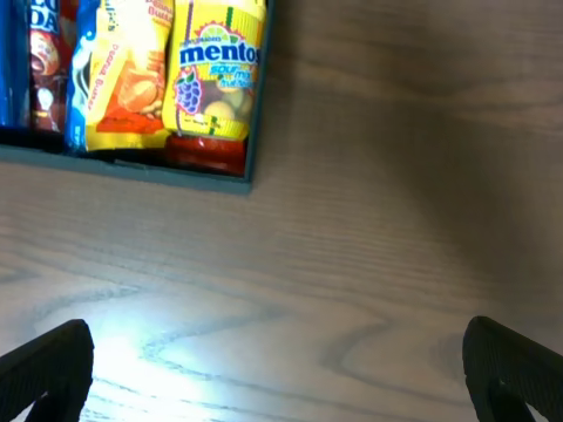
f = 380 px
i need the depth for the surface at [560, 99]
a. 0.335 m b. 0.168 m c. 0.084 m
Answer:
a.
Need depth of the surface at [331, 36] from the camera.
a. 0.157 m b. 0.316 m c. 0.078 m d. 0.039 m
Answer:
b.
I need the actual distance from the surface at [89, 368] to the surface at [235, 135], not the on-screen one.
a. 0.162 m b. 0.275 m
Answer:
a.
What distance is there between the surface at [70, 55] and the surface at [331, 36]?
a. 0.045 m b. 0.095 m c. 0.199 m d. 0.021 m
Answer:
c.
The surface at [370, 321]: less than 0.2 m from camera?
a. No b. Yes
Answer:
a.
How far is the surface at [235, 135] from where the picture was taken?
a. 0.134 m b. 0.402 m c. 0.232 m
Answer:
c.
